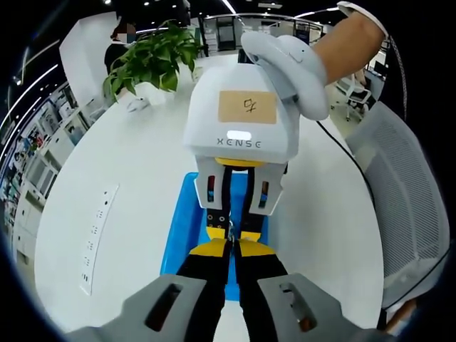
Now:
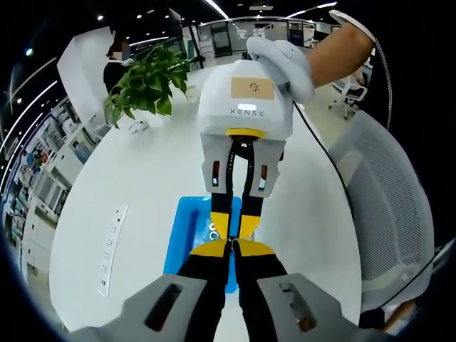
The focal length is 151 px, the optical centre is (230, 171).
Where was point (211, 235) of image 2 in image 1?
hidden
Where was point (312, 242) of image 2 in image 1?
[338, 233]
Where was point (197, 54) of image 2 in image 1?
[203, 43]
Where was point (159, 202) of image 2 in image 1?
[156, 182]
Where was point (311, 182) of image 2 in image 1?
[332, 168]
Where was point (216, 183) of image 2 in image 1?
moved
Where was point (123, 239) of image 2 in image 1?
[110, 226]
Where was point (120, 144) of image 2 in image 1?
[117, 122]
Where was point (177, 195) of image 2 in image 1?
[181, 173]
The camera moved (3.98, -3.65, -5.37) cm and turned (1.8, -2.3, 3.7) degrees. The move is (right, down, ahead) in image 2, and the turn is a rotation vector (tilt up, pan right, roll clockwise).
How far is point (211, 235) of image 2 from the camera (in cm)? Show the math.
Match in image 1: hidden, so can't triangulate
Depth by eye ~ 27.5 cm
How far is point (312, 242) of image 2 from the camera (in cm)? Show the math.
Match in image 1: (338, 233)
Lens distortion: too large to triangulate
Depth by eye ~ 23.3 cm
